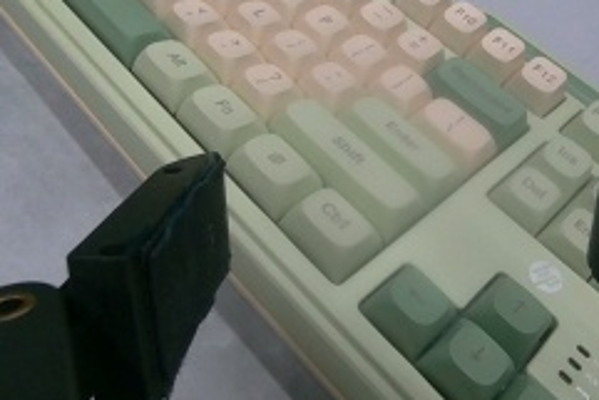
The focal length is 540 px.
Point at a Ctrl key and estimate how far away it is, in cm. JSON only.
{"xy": [326, 227], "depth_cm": 13.8}
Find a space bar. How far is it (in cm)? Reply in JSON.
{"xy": [118, 16], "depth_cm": 16.9}
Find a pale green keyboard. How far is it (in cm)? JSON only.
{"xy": [237, 28], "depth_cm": 18.5}
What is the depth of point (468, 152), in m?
0.168
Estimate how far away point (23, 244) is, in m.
0.142
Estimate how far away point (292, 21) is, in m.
0.195
